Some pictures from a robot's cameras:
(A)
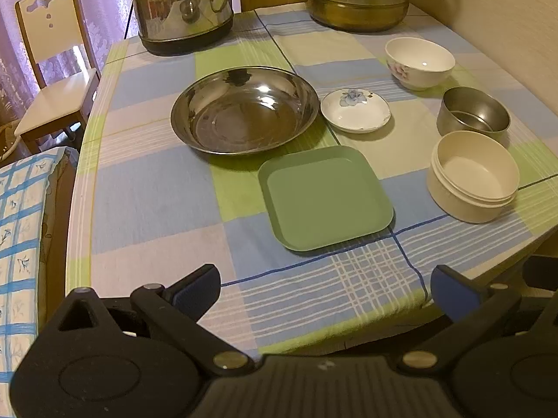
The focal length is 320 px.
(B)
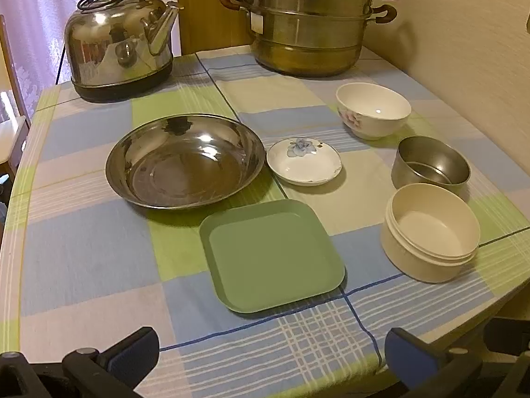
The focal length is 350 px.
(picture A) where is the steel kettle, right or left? Left
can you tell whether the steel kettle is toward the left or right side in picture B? Left
